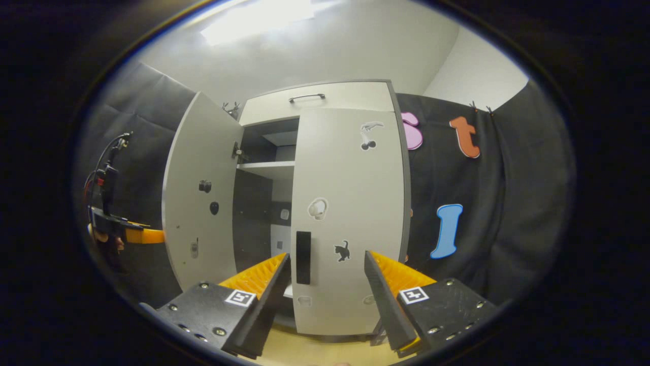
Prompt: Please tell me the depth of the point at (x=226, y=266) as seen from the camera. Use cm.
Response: About 38.8 centimetres.

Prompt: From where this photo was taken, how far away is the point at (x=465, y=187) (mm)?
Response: About 588 millimetres.

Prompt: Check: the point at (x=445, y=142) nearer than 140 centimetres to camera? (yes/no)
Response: Yes.

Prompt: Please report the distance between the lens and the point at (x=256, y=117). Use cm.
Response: About 47.5 centimetres.

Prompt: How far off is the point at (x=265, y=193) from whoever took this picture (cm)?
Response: About 67.2 centimetres.

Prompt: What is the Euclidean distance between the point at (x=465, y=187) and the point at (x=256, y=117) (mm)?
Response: About 971 millimetres.

